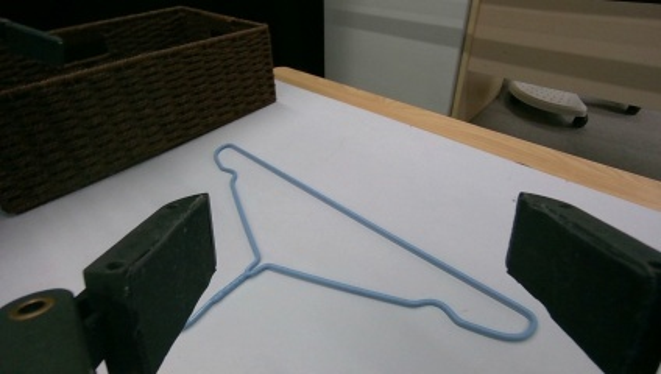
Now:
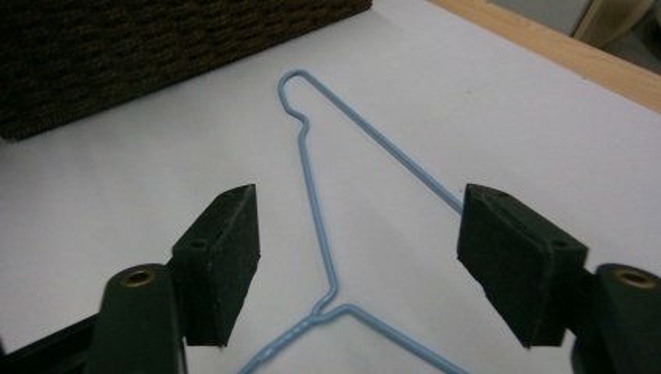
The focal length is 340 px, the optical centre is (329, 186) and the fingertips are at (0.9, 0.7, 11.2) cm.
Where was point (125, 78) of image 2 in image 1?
[102, 161]
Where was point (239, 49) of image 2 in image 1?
[184, 135]
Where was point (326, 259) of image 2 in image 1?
[252, 243]
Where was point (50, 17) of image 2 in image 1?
[55, 126]
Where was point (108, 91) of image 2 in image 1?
[89, 171]
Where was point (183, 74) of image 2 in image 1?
[144, 155]
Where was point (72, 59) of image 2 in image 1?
[66, 151]
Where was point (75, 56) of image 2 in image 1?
[68, 149]
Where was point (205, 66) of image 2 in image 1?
[160, 149]
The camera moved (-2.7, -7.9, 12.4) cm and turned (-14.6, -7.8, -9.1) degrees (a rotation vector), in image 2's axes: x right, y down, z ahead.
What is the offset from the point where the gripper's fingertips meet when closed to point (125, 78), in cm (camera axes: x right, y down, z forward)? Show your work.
In image 1: (102, 161)
Lens distortion: small
Corrected for the turn = (102, 161) rotated by (14.6, 7.8, 9.1) degrees = (165, 44)
Shift in x = 165 - 125 = 40 px
Pixels from centre = 165 - 329 = -164 px
Depth = (focal length * move right - pixels from centre * move ahead) / shift = (340 * (-2.7) - (-164) * 12.4) / 40 = (-918 - (-2033.6)) / 40 = 1115.6 / 40 = 27.9 cm
Right of the camera ~ -17.0 cm
Down from the camera ~ -8.9 cm
Offset = (right, down, depth) - fingertips = (-17.0, -8.9, 27.9) - (0.9, 0.7, 11.2) = (-17.9, -9.6, 16.7) cm
Between the fingers? no
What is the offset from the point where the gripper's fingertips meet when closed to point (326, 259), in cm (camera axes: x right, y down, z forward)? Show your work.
In image 1: (252, 243)
Lens distortion: small
Corrected for the turn = (252, 243) rotated by (14.6, 7.8, 9.1) degrees = (299, 147)
Shift in y = 147 - 259 = -112 px
Pixels from centre = 147 - 186 = -39 px
Depth = (focal length * move down - pixels from centre * move ahead) / shift = (340 * (-7.9) - (-39) * 12.4) / (-112) = (-2686 - (-483.6)) / (-112) = -2202.4 / (-112) = 19.7 cm
Right of the camera = (x - centre x) * depth / focal length = (326 - 329) * 19.7 / 340 = -0.2 cm
Down from the camera = (y - centre y) * depth / focal length = (259 - 186) * 19.7 / 340 = 4.2 cm
Offset = (right, down, depth) - fingertips = (-0.2, 4.2, 19.7) - (0.9, 0.7, 11.2) = (-1.1, 3.5, 8.5) cm
Between the fingers? no
